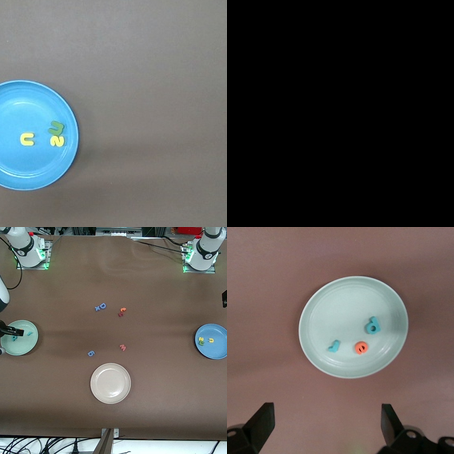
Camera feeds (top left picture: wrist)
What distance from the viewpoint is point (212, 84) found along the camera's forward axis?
58.0 cm

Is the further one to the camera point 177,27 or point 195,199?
point 195,199

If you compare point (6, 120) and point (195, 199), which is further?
point (195, 199)

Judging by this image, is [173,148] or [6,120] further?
[173,148]

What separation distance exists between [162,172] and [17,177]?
10.60 inches

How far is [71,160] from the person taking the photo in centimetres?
54.1

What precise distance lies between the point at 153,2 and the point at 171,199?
36.1cm

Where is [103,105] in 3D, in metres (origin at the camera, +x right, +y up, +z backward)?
(-0.019, 0.013, -0.565)

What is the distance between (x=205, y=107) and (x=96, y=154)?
217mm

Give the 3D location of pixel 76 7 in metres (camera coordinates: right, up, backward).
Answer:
(-0.064, 0.183, -0.541)

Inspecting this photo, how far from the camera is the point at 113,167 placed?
0.58 meters

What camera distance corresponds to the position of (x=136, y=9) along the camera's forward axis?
55.2 centimetres

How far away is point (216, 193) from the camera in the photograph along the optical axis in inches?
23.77

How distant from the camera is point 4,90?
20.94 inches

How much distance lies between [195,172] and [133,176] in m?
0.12

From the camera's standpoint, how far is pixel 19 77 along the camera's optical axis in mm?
545

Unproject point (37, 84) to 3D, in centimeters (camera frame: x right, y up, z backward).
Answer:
(-13.1, 5.0, -52.2)

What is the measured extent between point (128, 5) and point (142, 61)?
100 millimetres

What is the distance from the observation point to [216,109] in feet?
1.92

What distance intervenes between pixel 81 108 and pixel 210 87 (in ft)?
0.77

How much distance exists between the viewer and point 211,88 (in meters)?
0.58
